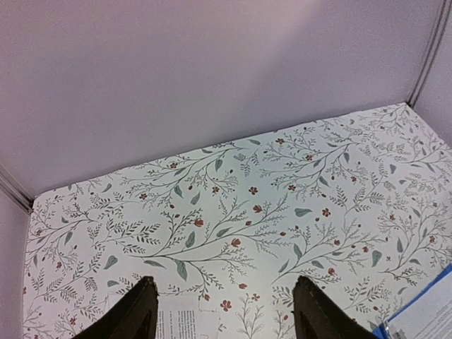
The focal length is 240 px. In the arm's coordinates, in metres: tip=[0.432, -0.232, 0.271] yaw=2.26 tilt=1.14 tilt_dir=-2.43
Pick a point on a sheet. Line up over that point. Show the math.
Sheet: at (340, 201)
Going straight down, the gripper lands at: (232, 323)
Error right in the picture ≈ 0.206 m
Error up in the picture ≈ 0.202 m
Picture right, in the arm's axes = (cos(yaw), sin(yaw)) = (cos(2.26), sin(2.26)) = (-0.636, 0.772)
Picture up, in the arm's axes = (-sin(yaw), cos(yaw)) = (-0.772, -0.636)
Move = error right * picture right + error up * picture up = 0.206 * (-0.636, 0.772) + 0.202 * (-0.772, -0.636) = (-0.287, 0.031) m
New position = tip + move = (0.432, -0.232) + (-0.287, 0.031) = (0.145, -0.201) m
Distance to move = sqrt((-0.287)^2 + 0.031^2) = 0.289 m
Lined up to begin with (within 0.02 m)? 0.289 >= 0.02, so no
